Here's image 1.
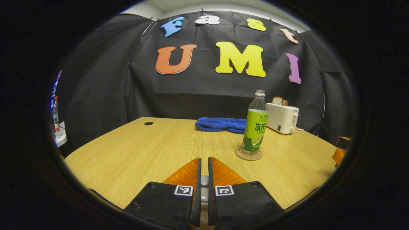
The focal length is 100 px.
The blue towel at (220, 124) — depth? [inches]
18.1 inches
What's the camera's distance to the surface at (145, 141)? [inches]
12.1 inches
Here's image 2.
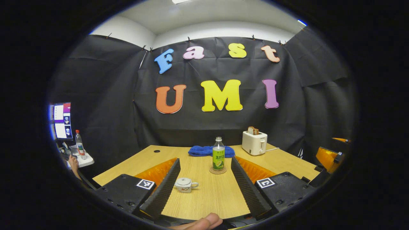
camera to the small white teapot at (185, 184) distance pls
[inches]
10.3 inches
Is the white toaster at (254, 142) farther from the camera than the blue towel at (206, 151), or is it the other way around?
the blue towel
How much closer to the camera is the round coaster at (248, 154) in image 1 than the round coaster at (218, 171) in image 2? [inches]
7.2 inches
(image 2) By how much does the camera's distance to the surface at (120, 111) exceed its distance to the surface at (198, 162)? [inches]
6.3 inches
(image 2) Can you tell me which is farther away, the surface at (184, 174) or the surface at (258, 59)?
the surface at (258, 59)
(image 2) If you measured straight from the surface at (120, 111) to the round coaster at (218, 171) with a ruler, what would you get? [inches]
38.2 inches
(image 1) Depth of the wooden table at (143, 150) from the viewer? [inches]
9.9 inches
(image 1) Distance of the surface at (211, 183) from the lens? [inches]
3.1 inches
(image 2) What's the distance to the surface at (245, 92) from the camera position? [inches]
30.1 inches
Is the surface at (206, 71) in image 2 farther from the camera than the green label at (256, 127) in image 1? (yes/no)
yes
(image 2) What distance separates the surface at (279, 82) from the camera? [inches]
26.9 inches
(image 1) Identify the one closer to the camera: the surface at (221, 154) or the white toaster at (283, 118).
the surface at (221, 154)
